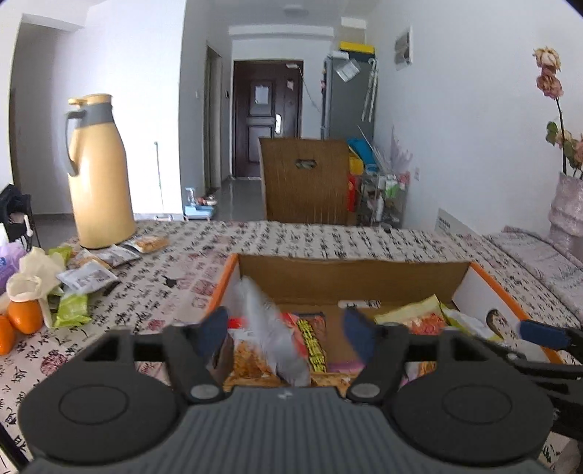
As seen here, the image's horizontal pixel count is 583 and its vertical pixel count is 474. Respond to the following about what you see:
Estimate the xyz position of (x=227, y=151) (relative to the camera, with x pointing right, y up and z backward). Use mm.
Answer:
(-1035, 1397, -4236)

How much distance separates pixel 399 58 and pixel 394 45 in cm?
24.8

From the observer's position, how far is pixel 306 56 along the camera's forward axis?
383.5 centimetres

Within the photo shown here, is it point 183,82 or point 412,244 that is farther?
point 183,82

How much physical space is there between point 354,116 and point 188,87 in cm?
178.7

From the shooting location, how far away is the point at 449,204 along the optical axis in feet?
4.43

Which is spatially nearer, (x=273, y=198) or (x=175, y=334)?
(x=175, y=334)

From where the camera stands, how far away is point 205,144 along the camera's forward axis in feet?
10.72

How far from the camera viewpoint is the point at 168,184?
2.54 m

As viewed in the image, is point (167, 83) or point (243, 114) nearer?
point (167, 83)

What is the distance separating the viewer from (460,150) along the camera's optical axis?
120.0 cm

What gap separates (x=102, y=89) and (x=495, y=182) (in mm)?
3357

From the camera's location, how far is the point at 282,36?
141.46 inches

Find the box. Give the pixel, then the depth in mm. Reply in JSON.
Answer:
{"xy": [486, 288], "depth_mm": 281}

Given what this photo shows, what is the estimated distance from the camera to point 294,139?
1083 mm

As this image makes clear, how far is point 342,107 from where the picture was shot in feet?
8.83

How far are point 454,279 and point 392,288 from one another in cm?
9.8

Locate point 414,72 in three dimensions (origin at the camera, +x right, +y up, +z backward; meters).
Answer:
(0.920, 1.226, -1.633)
